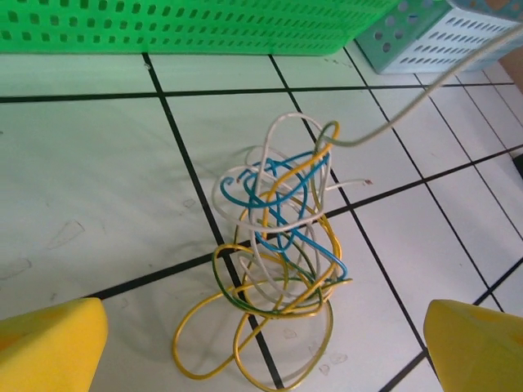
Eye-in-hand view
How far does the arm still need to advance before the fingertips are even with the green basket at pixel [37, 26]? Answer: 3.5 in.
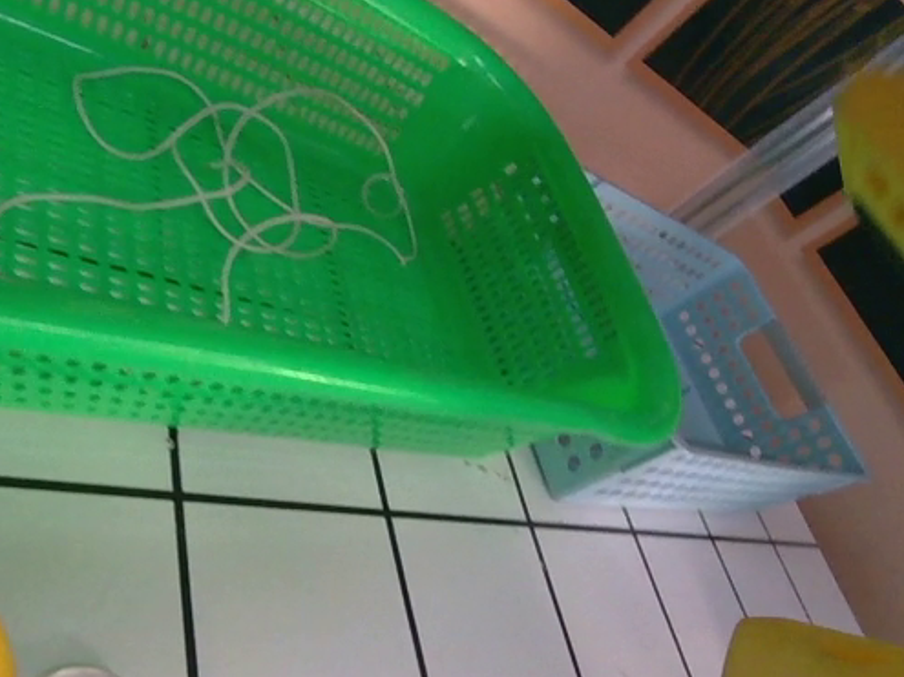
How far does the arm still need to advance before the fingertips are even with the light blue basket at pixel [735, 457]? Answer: 9.9 in.
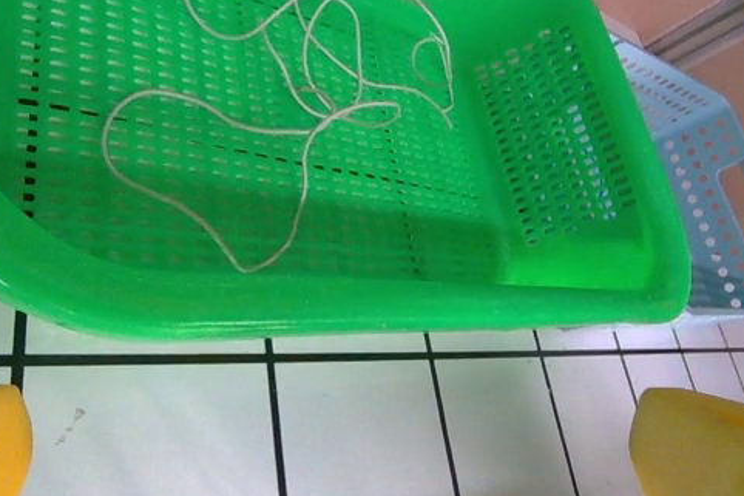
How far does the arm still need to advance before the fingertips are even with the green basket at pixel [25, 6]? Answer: 7.4 in.
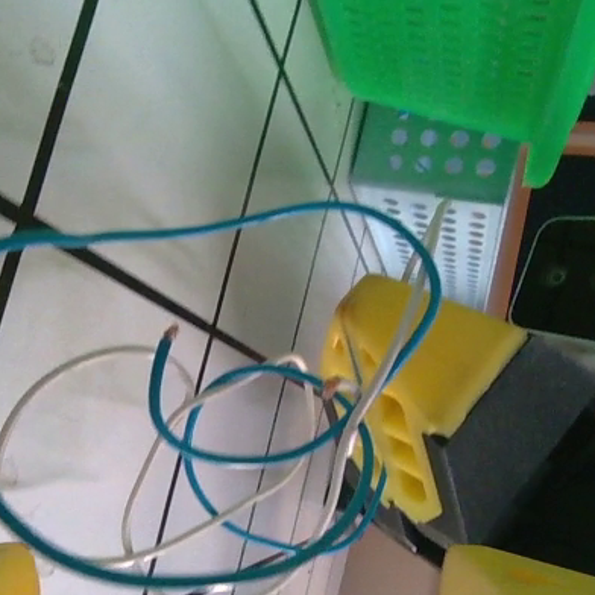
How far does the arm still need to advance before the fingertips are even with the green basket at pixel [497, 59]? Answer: 6.2 in.
